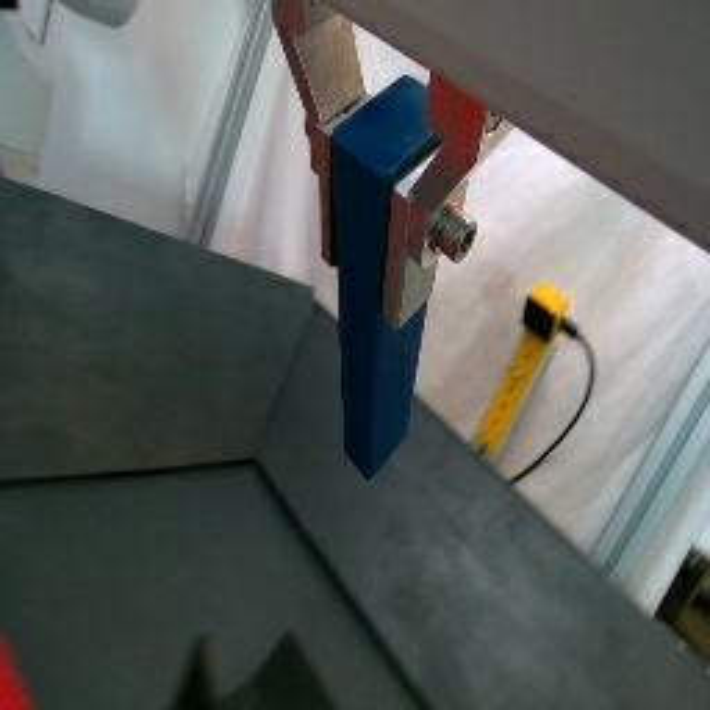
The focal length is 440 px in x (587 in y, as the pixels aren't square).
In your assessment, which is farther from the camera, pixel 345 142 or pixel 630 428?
pixel 630 428

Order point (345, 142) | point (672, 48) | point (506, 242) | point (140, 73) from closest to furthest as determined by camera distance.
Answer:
point (672, 48), point (345, 142), point (506, 242), point (140, 73)

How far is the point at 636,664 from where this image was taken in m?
0.407

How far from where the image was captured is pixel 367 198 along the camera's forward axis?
0.111 metres

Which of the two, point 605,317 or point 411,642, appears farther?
point 605,317

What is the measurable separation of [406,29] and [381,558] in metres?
0.461

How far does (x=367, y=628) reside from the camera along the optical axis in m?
0.458

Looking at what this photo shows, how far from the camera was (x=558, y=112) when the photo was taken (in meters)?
0.062

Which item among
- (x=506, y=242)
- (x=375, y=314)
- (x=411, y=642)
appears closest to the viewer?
(x=375, y=314)

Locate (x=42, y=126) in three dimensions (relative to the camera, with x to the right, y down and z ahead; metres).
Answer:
(-0.386, -0.221, 0.546)

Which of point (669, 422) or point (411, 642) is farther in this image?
point (669, 422)

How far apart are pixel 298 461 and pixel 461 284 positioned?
0.309 meters

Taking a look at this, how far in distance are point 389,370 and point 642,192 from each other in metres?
0.106

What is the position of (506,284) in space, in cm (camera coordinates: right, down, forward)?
(22.6, -7.9, 61.3)

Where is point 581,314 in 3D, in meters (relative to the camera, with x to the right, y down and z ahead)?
(0.307, -0.043, 0.566)

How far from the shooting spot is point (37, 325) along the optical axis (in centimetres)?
39.3

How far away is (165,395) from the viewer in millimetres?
482

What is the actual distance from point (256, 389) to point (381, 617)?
27.0 centimetres

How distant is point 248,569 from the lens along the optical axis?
0.435 meters

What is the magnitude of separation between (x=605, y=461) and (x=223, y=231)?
834mm

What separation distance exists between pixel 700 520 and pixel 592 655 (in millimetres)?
185

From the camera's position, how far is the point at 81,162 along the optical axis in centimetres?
89.4

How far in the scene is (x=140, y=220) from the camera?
39.63 inches
